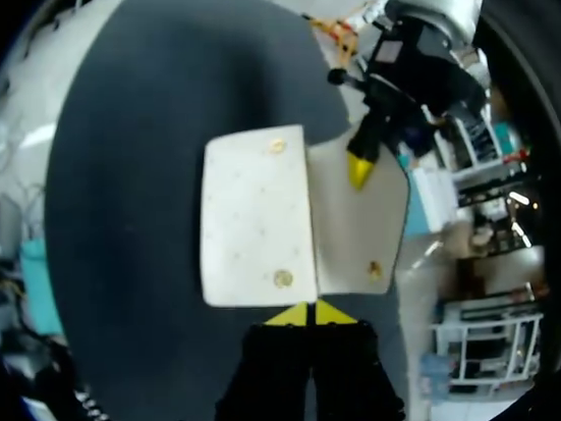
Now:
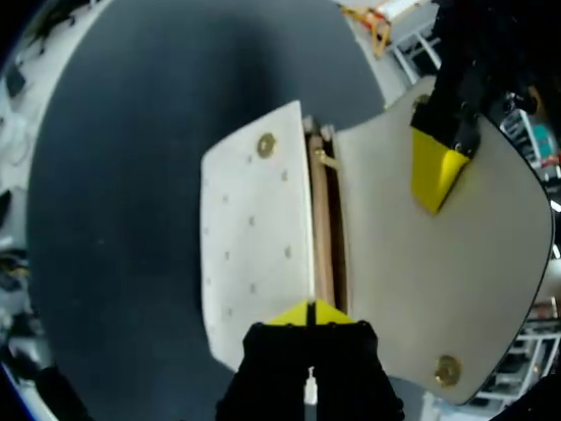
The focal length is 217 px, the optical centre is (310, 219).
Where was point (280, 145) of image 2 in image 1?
[282, 150]
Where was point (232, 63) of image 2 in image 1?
[226, 84]
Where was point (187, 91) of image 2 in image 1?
[194, 107]
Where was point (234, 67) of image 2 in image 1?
[228, 88]
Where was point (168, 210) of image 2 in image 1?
[186, 202]
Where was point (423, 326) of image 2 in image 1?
[382, 255]
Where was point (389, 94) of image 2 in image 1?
[353, 103]
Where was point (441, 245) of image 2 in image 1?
[384, 203]
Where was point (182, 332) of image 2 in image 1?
[199, 303]
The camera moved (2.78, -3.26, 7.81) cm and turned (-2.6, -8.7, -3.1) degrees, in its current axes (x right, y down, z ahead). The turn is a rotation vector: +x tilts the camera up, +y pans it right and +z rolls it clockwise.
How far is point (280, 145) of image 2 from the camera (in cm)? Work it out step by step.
Same point in image 1: (282, 150)
Lens distortion: small
With the camera's turn undone = (282, 150) rotated by (2.6, 8.7, 3.1) degrees = (319, 139)
Disparity in x = 319 − 280 = 39 px
Pixels from centre = 319 − 310 = 9 px
Depth = (focal length × move right − pixels from centre × move ahead) ÷ disparity = (217 × 2.78 − 9 × 7.81) ÷ 39 = (603.26 − 70.29) ÷ 39 = 532.97 ÷ 39 = 13.7 cm
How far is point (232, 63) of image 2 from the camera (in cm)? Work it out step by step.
Same point in image 1: (226, 84)
Lens distortion: too large to triangulate
Depth by eye ≈ 25.2 cm
